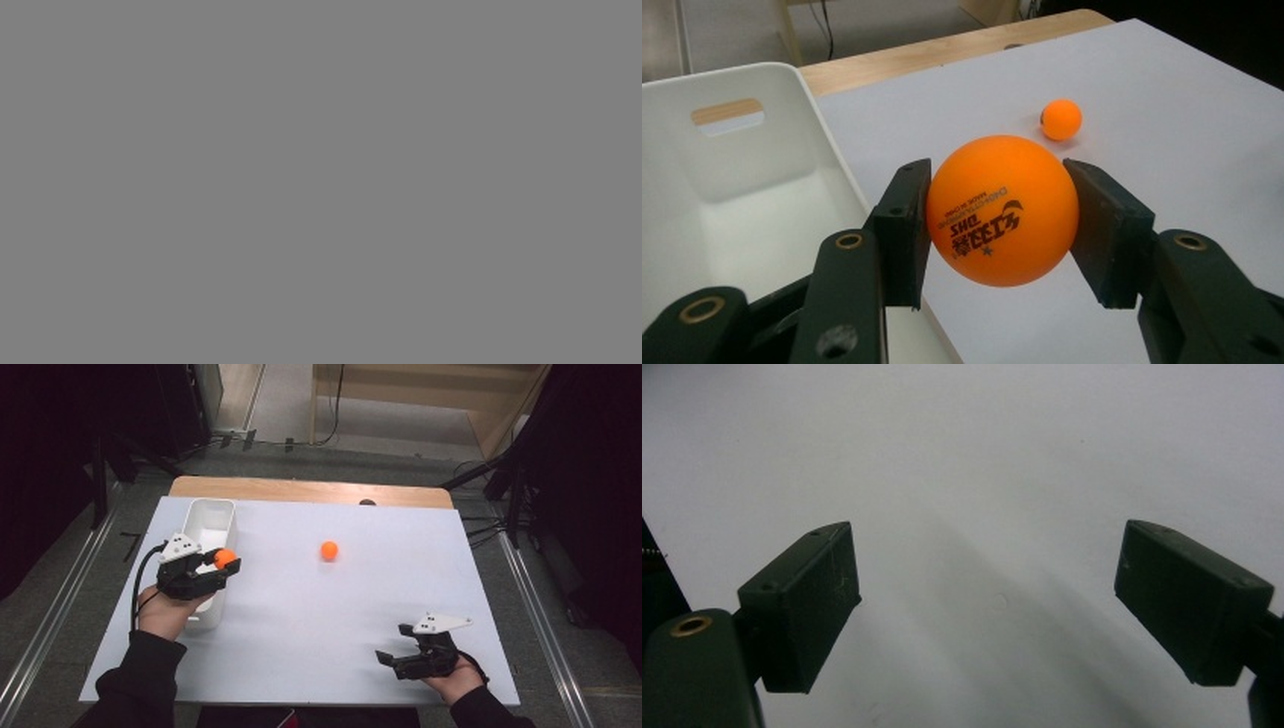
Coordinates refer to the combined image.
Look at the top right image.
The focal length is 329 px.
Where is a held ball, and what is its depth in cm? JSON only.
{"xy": [1003, 209], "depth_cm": 8.2}
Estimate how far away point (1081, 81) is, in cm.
42.1
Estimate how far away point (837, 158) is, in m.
0.166
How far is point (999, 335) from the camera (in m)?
0.208
